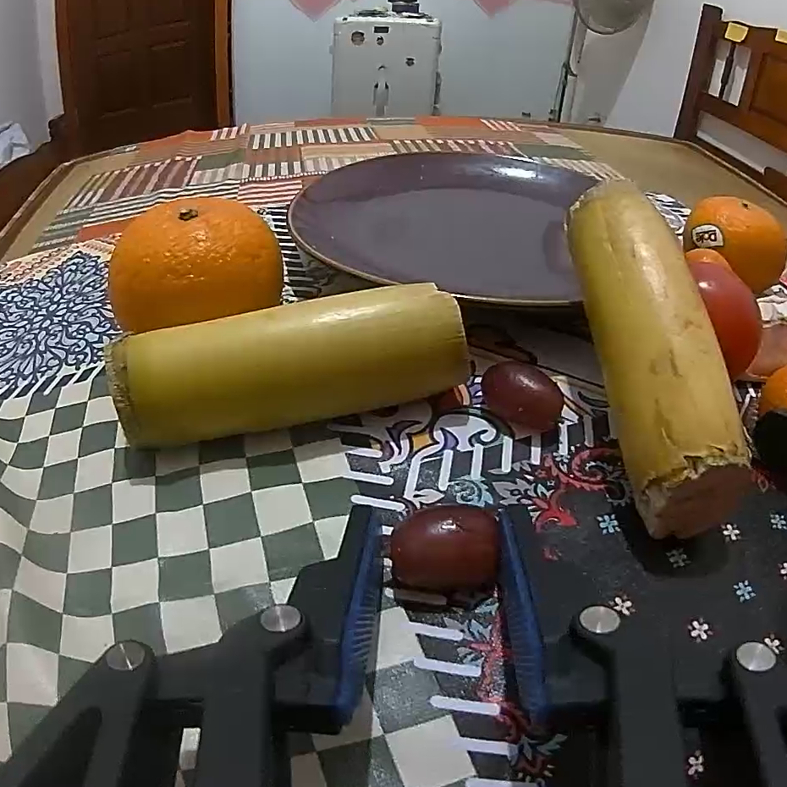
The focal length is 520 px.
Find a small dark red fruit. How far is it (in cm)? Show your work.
Position in the image: (444, 544)
Endpoints: (444, 503), (444, 596)
Size in pixels = 596 - 503 = 93 px
Physical size ~ 2.2 cm
Depth = focal length * physical size / size in pixels = 520 * 2.2 / 93 = 12.3 cm
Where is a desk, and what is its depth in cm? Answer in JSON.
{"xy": [18, 519], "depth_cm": 11.3}
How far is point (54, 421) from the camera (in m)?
0.15
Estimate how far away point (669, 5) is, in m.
1.37
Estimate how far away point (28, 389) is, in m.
0.16
